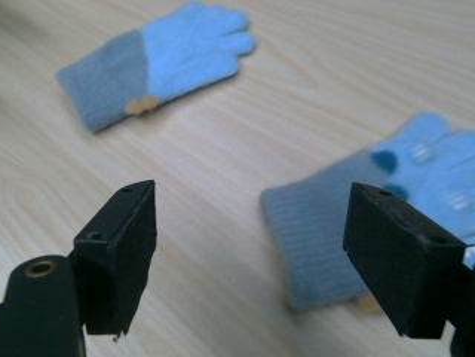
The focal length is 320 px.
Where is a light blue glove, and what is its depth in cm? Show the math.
Pixel: (177, 55)
Edge pixels: (74, 103), (247, 21)
Size in pixels = sqrt((247 - 74)^2 + (103 - 21)^2) = 191 px
True size ≈ 13.3 cm
Depth = focal length * true size / size in pixels = 320 * 13.3 / 191 = 22.3 cm
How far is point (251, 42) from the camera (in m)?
0.22
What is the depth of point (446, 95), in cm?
19.1
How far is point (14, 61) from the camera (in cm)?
24.4
